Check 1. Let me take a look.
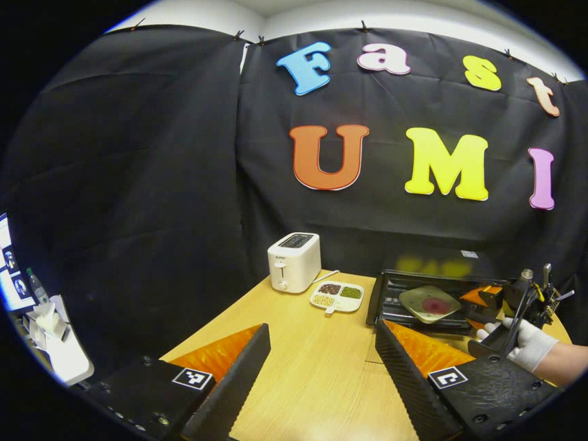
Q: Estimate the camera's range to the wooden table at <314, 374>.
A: Around 32.8cm
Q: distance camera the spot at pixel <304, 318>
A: Around 51.7cm
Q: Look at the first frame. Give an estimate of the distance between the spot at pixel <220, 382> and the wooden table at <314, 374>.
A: Around 37.6cm
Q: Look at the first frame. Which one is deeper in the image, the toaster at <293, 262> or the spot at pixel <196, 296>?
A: The spot at pixel <196, 296>
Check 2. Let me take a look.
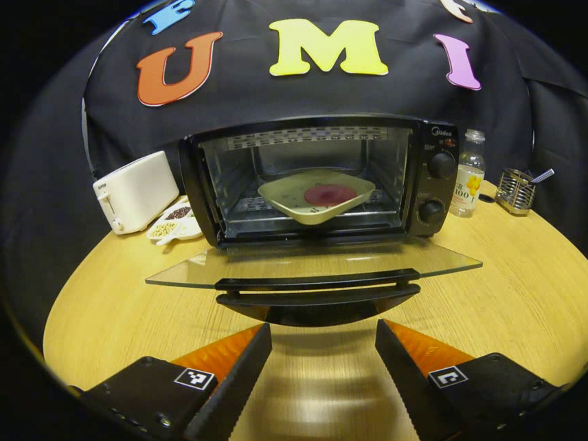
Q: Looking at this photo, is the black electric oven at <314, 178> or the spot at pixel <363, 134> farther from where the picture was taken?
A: The black electric oven at <314, 178>
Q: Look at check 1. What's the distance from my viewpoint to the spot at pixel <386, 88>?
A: Around 63.3cm
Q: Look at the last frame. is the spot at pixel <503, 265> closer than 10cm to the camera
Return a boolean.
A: False
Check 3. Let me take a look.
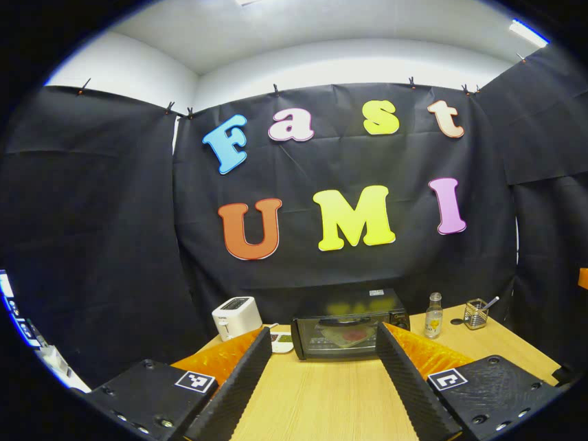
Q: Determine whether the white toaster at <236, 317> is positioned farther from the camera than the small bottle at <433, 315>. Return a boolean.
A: True
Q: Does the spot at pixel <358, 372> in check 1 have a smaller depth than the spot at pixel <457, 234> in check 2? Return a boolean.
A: False
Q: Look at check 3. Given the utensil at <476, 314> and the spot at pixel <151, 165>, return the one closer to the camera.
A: The utensil at <476, 314>
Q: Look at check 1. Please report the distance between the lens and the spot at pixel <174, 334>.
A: Around 69.8cm
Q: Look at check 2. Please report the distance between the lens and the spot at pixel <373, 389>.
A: Around 11.2cm
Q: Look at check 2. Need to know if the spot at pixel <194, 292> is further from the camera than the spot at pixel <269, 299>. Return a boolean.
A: True
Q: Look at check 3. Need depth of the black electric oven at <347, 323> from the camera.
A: Around 49.2cm
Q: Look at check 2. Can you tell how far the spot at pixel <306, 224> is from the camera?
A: Around 27.4cm
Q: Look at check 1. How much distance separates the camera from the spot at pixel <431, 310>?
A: Around 40.3cm
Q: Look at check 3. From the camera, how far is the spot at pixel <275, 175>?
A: Around 96.7cm
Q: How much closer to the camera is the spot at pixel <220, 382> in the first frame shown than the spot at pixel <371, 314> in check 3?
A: 40.7cm
